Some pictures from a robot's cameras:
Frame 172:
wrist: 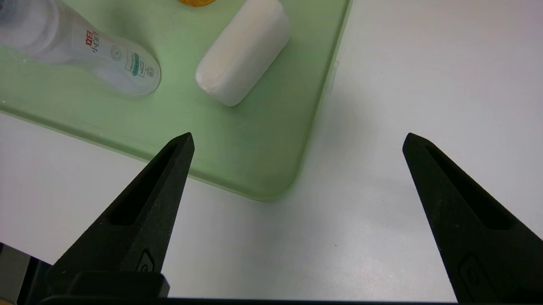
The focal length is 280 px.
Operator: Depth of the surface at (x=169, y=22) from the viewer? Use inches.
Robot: 10.9
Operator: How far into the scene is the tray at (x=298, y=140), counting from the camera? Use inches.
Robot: 9.8
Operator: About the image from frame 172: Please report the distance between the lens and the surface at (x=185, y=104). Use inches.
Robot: 10.6
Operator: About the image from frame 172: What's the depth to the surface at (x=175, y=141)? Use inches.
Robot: 4.3
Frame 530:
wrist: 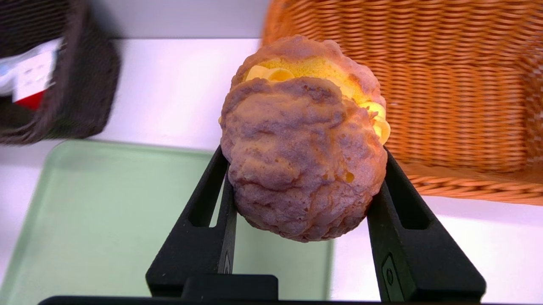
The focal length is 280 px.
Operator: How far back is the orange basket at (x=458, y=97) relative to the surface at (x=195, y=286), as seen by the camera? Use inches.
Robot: 8.8
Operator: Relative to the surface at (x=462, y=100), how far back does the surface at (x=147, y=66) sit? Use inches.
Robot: 4.2
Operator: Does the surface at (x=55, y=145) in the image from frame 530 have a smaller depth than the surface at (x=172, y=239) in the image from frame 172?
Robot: no
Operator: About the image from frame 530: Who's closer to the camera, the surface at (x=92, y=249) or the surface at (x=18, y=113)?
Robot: surface at (x=92, y=249)
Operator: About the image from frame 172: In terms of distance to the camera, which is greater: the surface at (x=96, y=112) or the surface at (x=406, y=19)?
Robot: surface at (x=96, y=112)
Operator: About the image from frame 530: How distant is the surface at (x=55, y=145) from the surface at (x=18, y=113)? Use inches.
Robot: 3.3
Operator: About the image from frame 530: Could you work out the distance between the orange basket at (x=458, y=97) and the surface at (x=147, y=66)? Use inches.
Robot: 15.7
